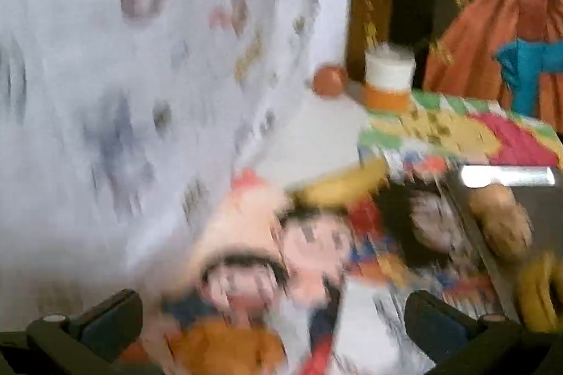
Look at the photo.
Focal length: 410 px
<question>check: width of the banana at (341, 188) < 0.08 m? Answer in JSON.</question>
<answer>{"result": true}</answer>
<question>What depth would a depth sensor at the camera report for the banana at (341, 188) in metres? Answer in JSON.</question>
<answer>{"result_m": 0.428}</answer>
